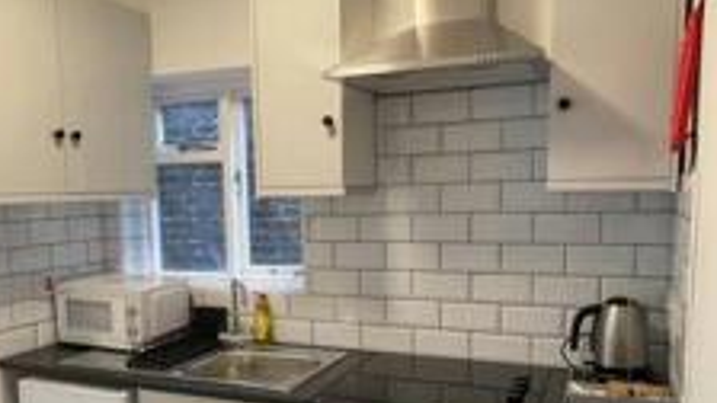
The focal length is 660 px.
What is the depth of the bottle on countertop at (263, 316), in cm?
261.3
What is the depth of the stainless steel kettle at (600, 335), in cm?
191.6
